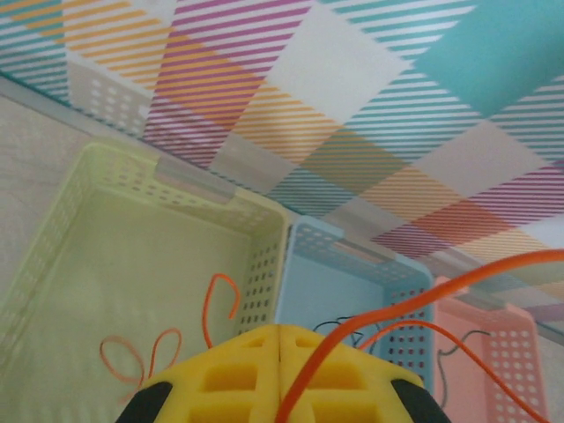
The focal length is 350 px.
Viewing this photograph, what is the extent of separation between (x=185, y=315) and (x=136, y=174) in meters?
0.155

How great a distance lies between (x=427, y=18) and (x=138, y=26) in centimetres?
22.8

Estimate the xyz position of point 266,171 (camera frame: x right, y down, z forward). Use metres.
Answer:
(-0.013, -0.051, 0.432)

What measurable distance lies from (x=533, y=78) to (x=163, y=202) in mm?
350

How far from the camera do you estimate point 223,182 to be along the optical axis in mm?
349

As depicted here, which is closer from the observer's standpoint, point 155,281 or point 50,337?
point 50,337

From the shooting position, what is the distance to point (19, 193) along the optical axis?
33.7 centimetres

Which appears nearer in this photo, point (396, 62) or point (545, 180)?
point (396, 62)

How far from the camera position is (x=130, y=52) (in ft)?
1.033

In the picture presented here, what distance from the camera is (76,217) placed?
0.342m

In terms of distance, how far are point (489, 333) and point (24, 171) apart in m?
0.670

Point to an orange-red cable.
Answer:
(369, 322)

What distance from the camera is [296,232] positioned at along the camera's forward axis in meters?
0.394

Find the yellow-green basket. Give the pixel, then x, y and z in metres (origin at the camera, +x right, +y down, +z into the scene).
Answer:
(54, 264), at (-0.210, 0.049, 0.323)

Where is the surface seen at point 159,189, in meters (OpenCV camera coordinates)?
(-0.123, -0.025, 0.360)

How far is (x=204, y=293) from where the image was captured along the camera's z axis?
382mm

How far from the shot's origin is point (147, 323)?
0.347 m

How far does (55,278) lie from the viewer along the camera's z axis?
32.3 cm

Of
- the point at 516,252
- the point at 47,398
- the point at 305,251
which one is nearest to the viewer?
the point at 47,398
